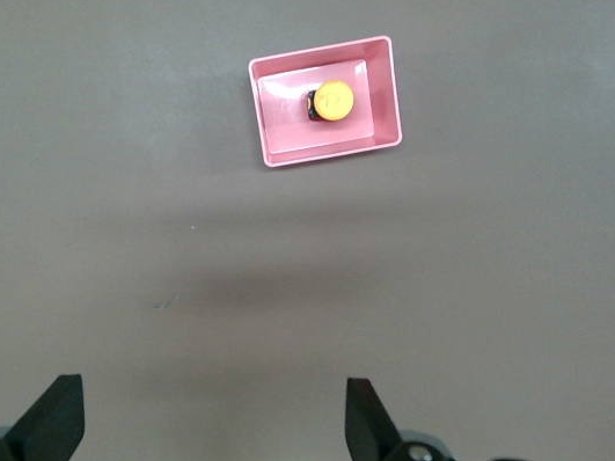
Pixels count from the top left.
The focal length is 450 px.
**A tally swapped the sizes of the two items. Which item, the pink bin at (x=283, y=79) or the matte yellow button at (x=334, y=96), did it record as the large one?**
the matte yellow button

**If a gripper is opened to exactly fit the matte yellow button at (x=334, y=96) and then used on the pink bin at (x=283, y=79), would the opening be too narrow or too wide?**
too narrow

